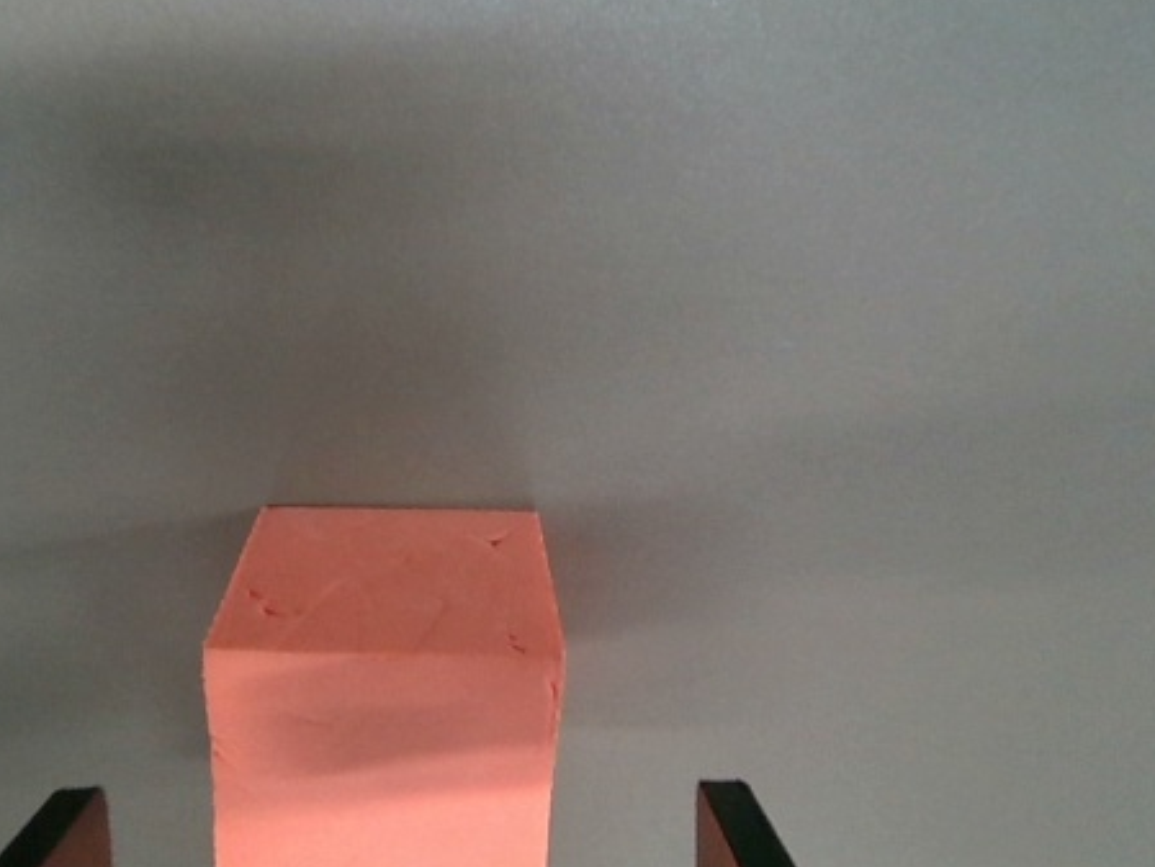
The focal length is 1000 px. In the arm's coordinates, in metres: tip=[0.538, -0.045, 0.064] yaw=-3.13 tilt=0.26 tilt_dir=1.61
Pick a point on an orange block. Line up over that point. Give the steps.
Orange block: pixel (387, 647)
Where the gripper would land: (407, 747)
Error right in the image: about -0.003 m
Error up in the image: about 0.018 m
Image right, in the arm's axes = (cos(yaw), sin(yaw)) = (cos(-3.13), sin(-3.13)) = (-1.000, -0.012)
Image up, in the arm's axes = (-sin(yaw), cos(yaw)) = (0.012, -1.000)
Move = error right * image right + error up * image up = -0.003 * (-1.000, -0.012) + 0.018 * (0.012, -1.000) = (0.003, -0.018) m
Target = tip + move = (0.538, -0.045) + (0.003, -0.018) = (0.541, -0.063) m
Distance to move = sqrt(0.003^2 + (-0.018)^2) = 0.018 m
Lined up before the move (within 0.02 m)? 0.018 < 0.02, so yes
